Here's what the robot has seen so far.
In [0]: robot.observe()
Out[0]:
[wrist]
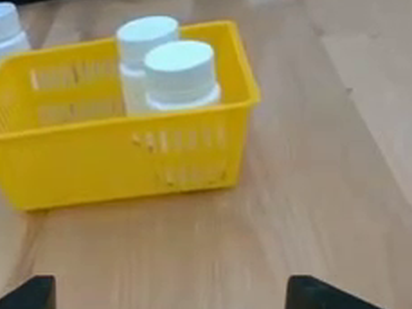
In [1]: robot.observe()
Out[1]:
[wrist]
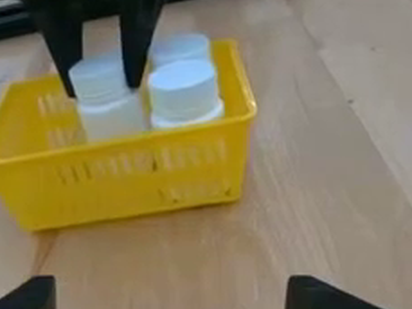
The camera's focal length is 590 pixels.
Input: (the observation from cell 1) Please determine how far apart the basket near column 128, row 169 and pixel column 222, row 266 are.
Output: About 7.0 centimeters
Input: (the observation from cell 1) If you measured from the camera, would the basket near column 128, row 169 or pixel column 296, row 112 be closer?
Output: The basket near column 128, row 169
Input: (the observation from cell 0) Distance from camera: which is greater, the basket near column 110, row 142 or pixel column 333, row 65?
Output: Pixel column 333, row 65
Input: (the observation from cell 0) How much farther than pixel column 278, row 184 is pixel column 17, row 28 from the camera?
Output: About 9.6 centimeters
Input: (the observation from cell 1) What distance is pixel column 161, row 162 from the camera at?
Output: About 30.4 centimeters
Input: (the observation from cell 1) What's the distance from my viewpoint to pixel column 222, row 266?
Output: About 28.8 centimeters
